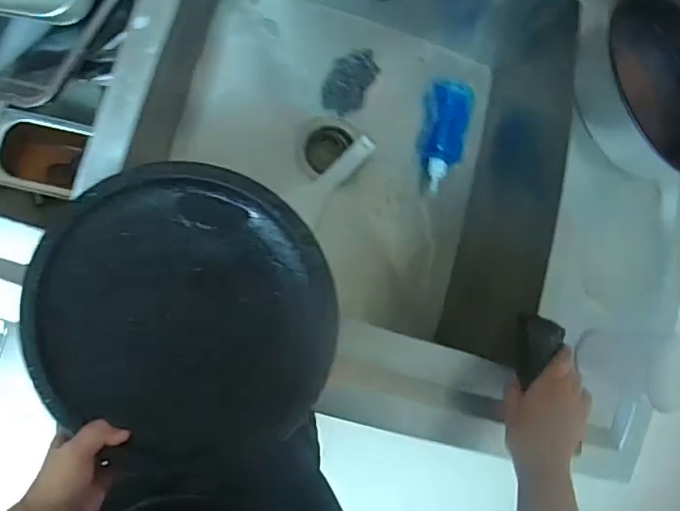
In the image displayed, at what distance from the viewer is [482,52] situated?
928mm

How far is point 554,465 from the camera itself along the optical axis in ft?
1.709

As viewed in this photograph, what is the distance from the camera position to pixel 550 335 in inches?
23.51

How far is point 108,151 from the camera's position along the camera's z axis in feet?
1.851

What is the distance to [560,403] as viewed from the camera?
56.3 centimetres

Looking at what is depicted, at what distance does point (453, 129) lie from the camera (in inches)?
36.15

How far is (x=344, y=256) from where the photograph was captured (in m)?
0.958

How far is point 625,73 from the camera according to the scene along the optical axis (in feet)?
2.105

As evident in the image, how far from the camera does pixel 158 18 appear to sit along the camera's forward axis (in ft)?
1.902
